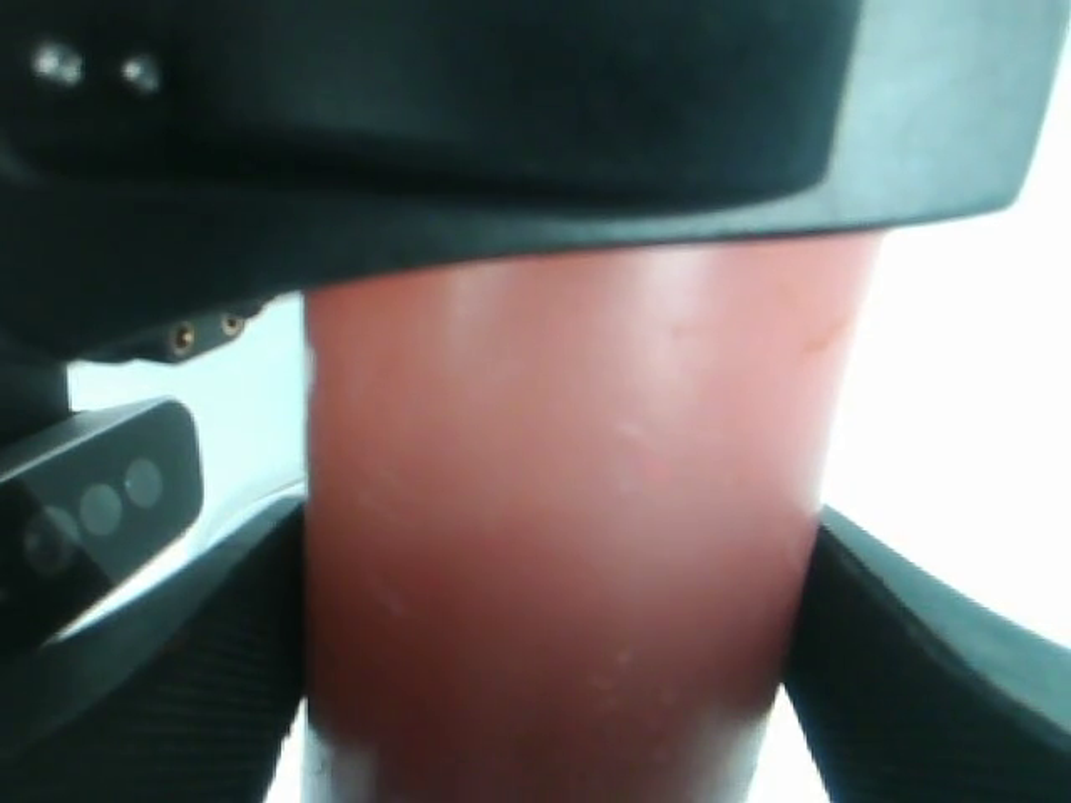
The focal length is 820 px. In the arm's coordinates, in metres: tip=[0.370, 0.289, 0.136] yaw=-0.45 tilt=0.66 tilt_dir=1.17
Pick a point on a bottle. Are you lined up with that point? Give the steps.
Bottle: pixel (569, 469)
Spot straight below the gripper: (547, 613)
Gap right in the image ≈ 0.002 m
Gap up in the image ≈ 0.010 m
Image right, in the arm's axes = (cos(yaw), sin(yaw)) = (cos(-0.45), sin(-0.45)) = (0.900, -0.435)
Image up, in the arm's axes = (-sin(yaw), cos(yaw)) = (0.435, 0.900)
Move = gap right · image right + gap up · image up = 0.002 · (0.900, -0.435) + 0.010 · (0.435, 0.900) = (0.006, 0.008) m
New position = tip + move = (0.370, 0.289) + (0.006, 0.008) = (0.376, 0.297) m
Distance to move = √(0.006² + 0.008²) = 0.010 m
Lined up (within 0.02 m)? 0.010 < 0.02, so yes
